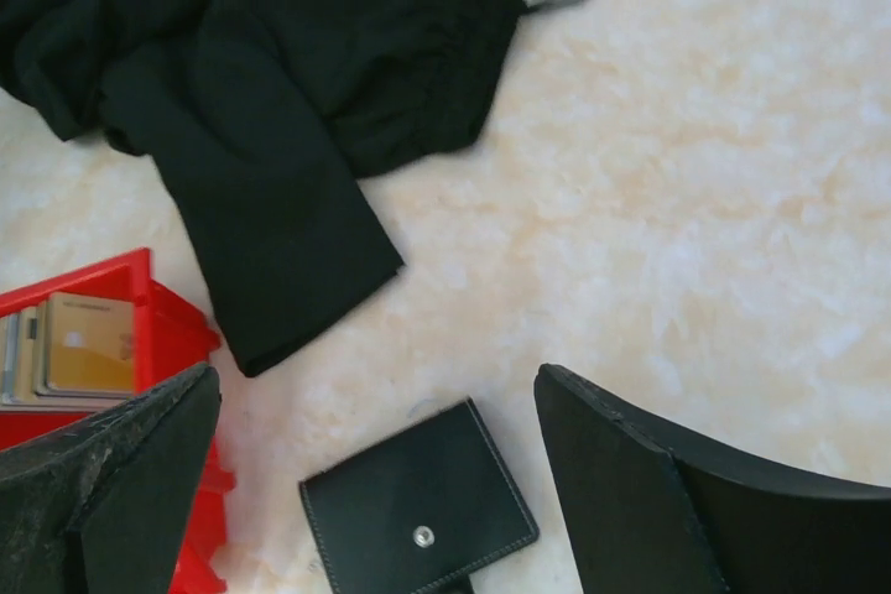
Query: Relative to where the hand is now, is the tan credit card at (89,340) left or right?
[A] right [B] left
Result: B
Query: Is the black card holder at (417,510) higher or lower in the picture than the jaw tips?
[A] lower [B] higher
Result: A
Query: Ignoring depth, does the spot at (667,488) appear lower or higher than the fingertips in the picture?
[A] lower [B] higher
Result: A
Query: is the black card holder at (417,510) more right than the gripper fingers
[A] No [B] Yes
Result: B
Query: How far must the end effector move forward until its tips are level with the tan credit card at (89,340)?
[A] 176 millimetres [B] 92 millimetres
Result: B
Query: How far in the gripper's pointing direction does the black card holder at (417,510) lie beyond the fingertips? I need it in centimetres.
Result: 1.2 centimetres
